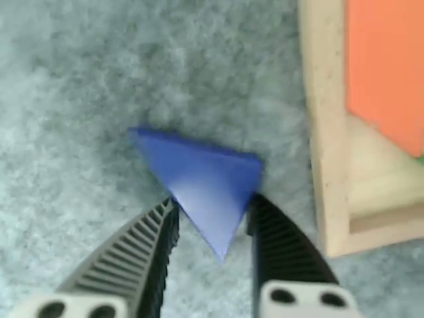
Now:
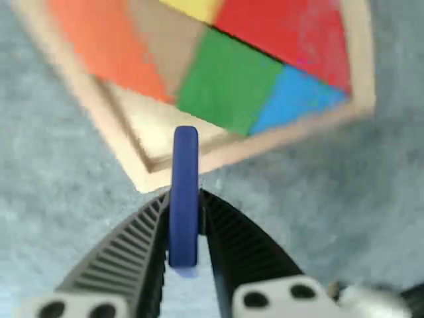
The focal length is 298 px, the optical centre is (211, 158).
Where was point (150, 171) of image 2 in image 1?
[350, 232]
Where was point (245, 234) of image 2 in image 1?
on the gripper
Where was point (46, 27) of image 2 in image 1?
[323, 32]
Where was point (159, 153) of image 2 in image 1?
[368, 211]
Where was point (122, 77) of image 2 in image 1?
[383, 112]
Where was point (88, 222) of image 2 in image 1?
[237, 283]
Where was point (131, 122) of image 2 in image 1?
[356, 169]
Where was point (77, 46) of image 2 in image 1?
[350, 63]
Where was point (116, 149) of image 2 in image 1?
[327, 201]
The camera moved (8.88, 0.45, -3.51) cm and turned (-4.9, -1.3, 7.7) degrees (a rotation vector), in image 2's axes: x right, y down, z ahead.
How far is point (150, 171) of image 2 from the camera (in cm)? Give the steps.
In image 1: (350, 232)
Lens distortion: small
Without the rotation = (350, 232) rotated by (4.9, 1.3, -7.7) degrees = (363, 187)
Parallax in x = 363 - 150 = 213 px
Pixels from centre = 363 - 211 = 152 px
Depth = (focal length * move right - pixels from centre * move ahead) / parallax = (298 * 8.88 - 152 * (-3.51)) / 213 = (2646.24 - (-533.52)) / 213 = 3179.76 / 213 = 14.9 cm
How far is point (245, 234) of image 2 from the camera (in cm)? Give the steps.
In image 1: it moves with the camera, so can't triangulate
Estimated depth ~ 10.2 cm
